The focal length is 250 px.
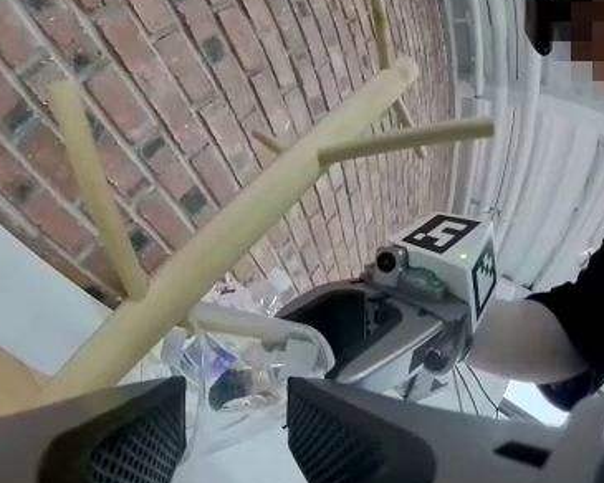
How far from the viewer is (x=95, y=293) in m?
0.305

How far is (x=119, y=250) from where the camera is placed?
7.0cm

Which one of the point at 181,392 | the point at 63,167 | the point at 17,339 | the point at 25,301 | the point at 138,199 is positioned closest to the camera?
the point at 181,392

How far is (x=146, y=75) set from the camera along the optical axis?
0.272m

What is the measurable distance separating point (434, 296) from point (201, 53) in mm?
436

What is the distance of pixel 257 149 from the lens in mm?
463

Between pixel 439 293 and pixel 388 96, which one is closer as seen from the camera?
pixel 388 96

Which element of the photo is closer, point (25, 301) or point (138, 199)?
point (25, 301)

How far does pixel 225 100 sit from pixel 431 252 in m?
0.379

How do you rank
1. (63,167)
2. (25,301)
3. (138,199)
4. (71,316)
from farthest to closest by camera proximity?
1. (138,199)
2. (63,167)
3. (71,316)
4. (25,301)

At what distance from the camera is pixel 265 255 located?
1.922 ft

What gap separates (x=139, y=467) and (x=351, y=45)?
78.8 centimetres

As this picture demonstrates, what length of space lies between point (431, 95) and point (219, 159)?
110.6cm

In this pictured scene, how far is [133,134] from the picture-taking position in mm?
288

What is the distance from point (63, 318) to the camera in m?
0.184

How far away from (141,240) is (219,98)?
0.270 meters

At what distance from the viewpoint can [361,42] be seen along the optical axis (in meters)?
0.590

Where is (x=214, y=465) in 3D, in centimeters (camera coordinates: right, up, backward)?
(-8.3, -25.0, -20.3)

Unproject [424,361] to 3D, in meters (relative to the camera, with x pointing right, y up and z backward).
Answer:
(0.090, -0.082, -0.166)

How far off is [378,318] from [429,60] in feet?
4.013

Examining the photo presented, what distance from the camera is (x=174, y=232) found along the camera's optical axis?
15.27 inches

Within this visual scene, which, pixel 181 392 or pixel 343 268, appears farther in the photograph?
pixel 343 268

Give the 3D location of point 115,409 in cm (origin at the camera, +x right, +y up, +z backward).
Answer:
(-4.8, -4.6, -4.6)
